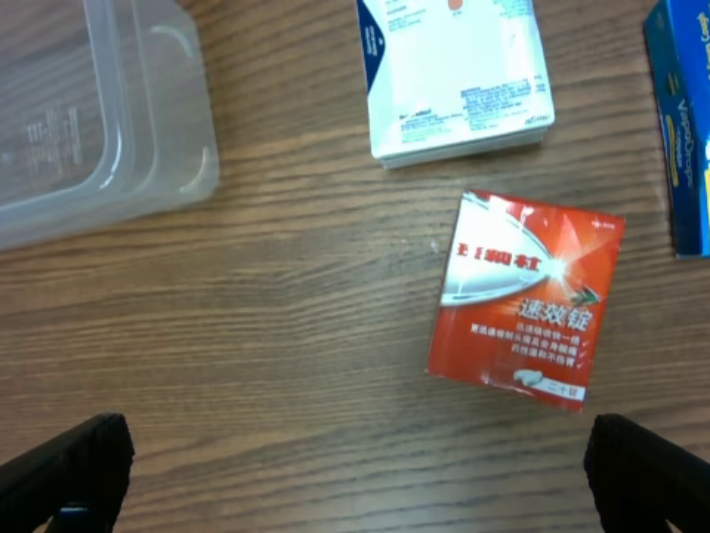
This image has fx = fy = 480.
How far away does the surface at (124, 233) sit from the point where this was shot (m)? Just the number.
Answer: 0.294
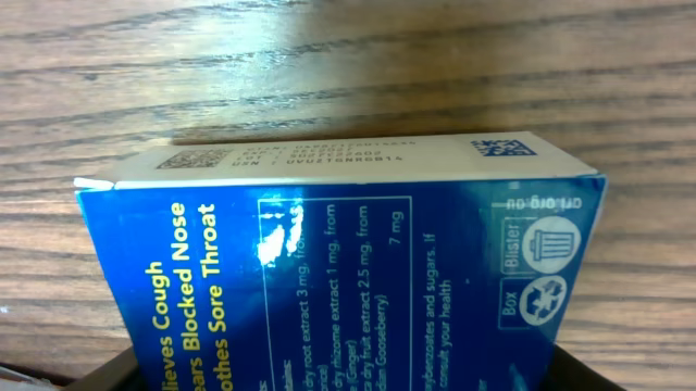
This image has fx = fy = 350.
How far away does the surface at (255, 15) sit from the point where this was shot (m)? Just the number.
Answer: 0.070
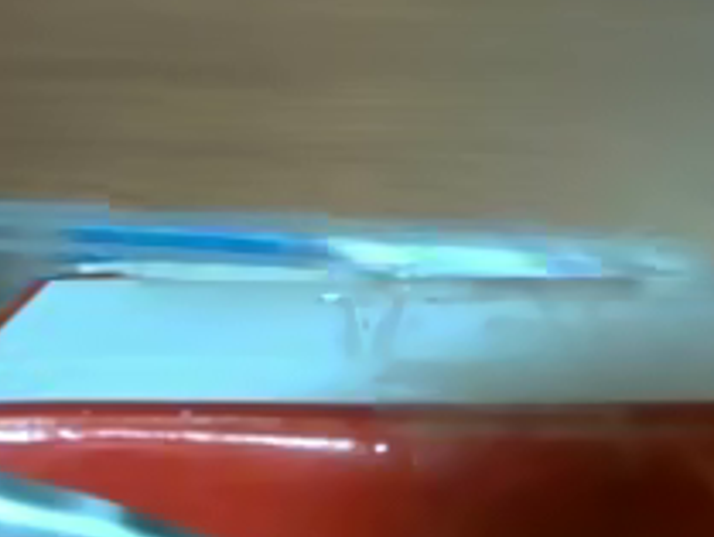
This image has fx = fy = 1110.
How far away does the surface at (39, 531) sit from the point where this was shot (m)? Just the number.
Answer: 0.061
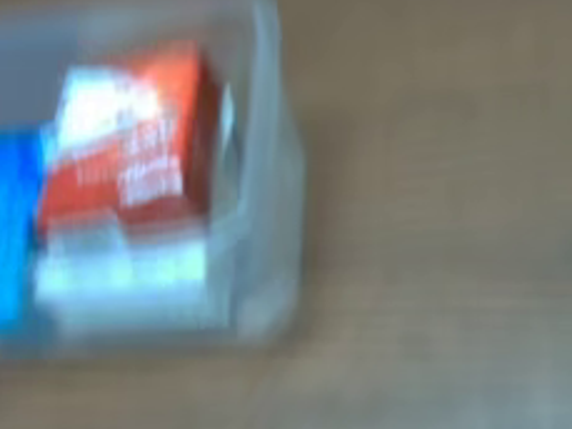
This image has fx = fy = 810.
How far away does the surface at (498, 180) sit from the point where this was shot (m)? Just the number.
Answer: 0.394
